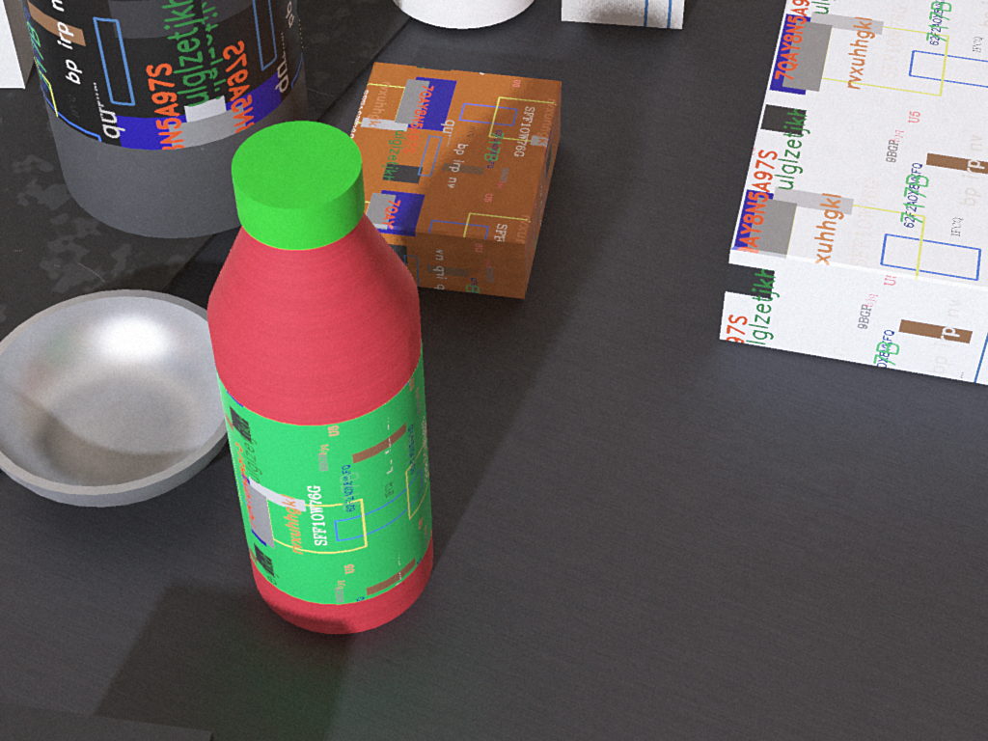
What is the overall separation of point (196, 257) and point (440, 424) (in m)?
0.111

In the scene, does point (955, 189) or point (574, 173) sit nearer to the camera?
point (955, 189)

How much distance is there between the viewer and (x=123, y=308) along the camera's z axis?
0.583 m

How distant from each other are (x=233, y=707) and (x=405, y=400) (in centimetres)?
10.7

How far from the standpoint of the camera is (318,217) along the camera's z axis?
423 mm

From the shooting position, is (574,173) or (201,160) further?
(574,173)

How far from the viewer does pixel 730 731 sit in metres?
0.506

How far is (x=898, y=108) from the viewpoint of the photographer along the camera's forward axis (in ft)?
2.006

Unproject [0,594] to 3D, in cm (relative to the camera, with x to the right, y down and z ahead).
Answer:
(-14.2, 6.5, 53.8)

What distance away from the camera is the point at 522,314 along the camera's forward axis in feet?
2.000

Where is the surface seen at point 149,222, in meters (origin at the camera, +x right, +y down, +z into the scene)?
(-0.116, -0.050, 0.626)

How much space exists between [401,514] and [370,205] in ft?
0.459

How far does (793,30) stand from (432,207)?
142 mm

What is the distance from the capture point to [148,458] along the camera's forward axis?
563mm

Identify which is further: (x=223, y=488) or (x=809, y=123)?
(x=809, y=123)

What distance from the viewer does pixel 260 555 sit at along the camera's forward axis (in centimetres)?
51.6

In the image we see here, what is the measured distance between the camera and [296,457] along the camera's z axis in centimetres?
46.9
